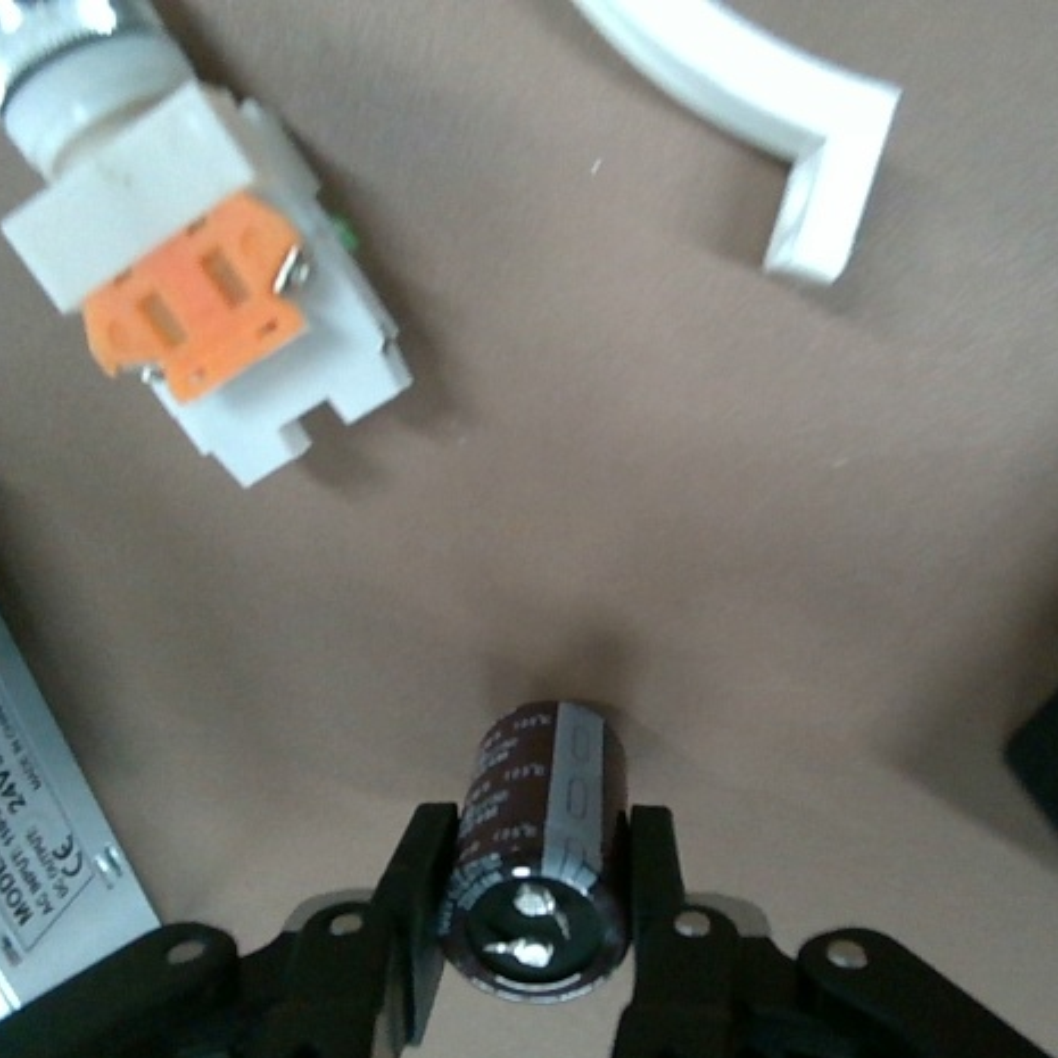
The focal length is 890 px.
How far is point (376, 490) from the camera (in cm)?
16.4
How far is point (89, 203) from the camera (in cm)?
12.1
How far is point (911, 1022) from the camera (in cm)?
9.7
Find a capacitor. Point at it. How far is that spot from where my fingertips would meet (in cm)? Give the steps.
Where the fingertips would meet: at (541, 889), depth: about 16.4 cm
Capacitor: at (531, 920), depth: about 13.1 cm
Forward = object depth - fingertip depth = 13.1 - 16.4 = -3.3 cm
Right of the fingertips: about 0.1 cm
Down from the fingertips: about -0.8 cm
Straight-line distance = sqrt(forward^2 + right^2 + down^2) = sqrt((-3.3)^2 + 0.1^2 + (-0.8)^2) = 3.4 cm
